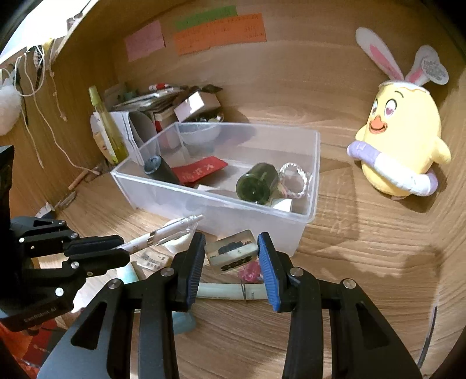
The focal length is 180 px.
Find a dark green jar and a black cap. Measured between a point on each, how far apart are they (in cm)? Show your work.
Dark green jar: pixel (258, 182), depth ≈ 19.3 cm
Black cap: pixel (159, 169), depth ≈ 17.6 cm
Gap across the image ≈ 10.5 cm
Depth gap = 19.3 - 17.6 = 1.7 cm
Total distance = √(gap across the image² + depth gap²) = √(10.5² + 1.7²) = 10.6 cm
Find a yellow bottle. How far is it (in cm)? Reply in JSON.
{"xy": [109, 131], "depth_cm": 32.1}
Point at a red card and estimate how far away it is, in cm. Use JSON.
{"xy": [201, 170], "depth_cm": 28.0}
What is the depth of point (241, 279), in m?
0.167
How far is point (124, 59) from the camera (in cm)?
34.9
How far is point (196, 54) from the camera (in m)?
0.300
